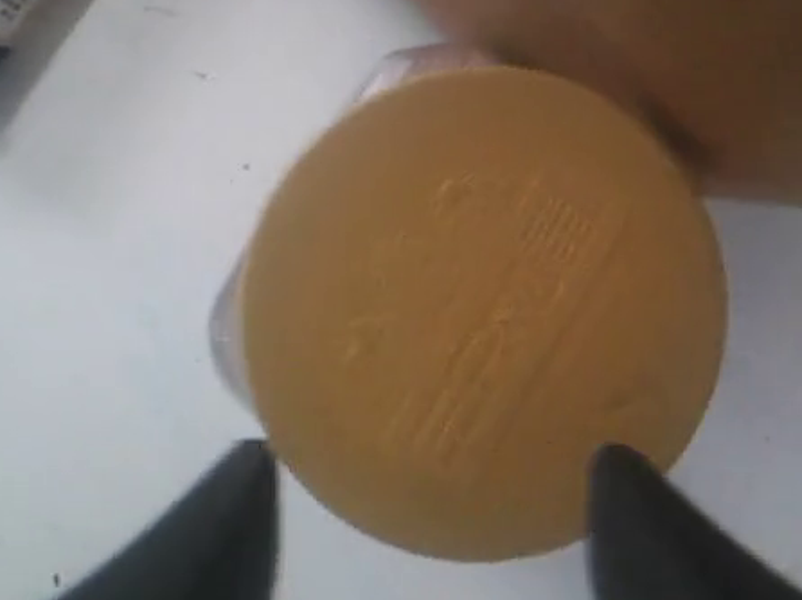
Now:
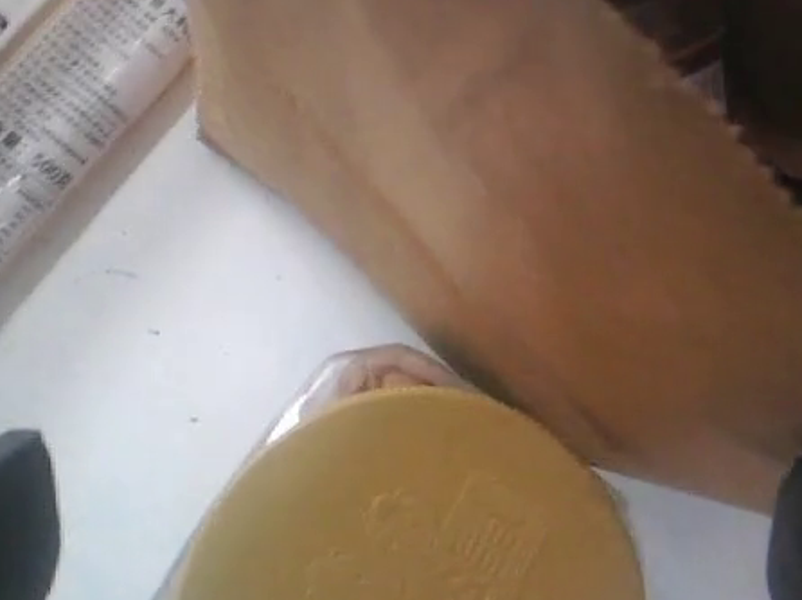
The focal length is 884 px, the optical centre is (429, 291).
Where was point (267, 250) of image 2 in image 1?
out of view
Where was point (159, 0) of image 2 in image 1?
out of view
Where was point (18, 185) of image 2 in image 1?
out of view
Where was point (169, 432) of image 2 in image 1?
[221, 176]
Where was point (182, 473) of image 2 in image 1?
[236, 217]
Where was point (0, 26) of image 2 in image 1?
out of view
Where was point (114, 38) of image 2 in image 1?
out of view
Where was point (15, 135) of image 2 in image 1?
out of view
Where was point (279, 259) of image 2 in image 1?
out of view
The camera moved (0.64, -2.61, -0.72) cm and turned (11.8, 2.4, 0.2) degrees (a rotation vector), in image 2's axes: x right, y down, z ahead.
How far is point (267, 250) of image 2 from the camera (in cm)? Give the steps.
Match in image 1: out of view, so can't triangulate
Depth by eye ≈ 33.0 cm
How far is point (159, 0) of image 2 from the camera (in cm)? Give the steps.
Match in image 1: out of view, so can't triangulate
Depth by eye ≈ 32.5 cm
